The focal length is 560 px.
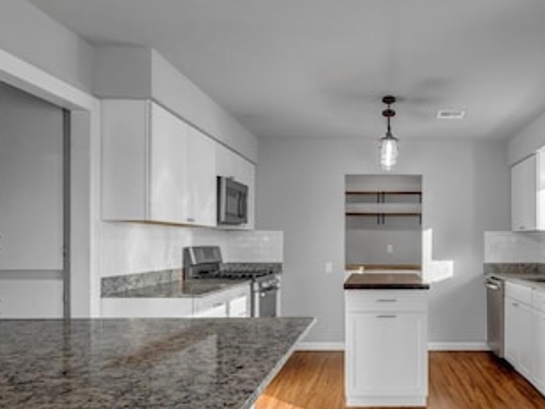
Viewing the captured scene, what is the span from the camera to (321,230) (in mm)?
6502

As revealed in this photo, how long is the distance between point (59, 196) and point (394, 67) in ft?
7.57

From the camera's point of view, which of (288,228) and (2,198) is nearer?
(2,198)

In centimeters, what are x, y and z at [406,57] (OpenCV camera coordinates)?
(88, -95, 368)

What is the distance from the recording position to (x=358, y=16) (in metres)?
3.11

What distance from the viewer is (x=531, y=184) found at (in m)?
5.23

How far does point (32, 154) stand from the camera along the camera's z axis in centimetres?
391

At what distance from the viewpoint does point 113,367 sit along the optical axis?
135 cm

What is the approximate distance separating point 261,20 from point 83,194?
59.7 inches

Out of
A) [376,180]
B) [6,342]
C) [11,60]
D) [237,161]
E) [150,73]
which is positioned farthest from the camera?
[376,180]

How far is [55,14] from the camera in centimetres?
339

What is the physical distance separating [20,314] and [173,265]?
1.45 metres

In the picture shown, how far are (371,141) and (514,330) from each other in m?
2.71

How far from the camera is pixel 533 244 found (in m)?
5.88

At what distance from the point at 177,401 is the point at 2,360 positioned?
27.5 inches

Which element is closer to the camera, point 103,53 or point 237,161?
point 103,53

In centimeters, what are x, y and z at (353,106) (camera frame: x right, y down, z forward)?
(74, -85, 503)

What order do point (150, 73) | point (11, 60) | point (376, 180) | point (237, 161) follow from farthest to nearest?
1. point (376, 180)
2. point (237, 161)
3. point (150, 73)
4. point (11, 60)

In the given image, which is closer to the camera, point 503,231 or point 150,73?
point 150,73

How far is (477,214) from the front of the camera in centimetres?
622

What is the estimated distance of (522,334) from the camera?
14.8 ft

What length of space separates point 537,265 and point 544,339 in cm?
218

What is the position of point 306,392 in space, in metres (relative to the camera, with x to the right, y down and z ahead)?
(0.28, 1.55, 4.56)
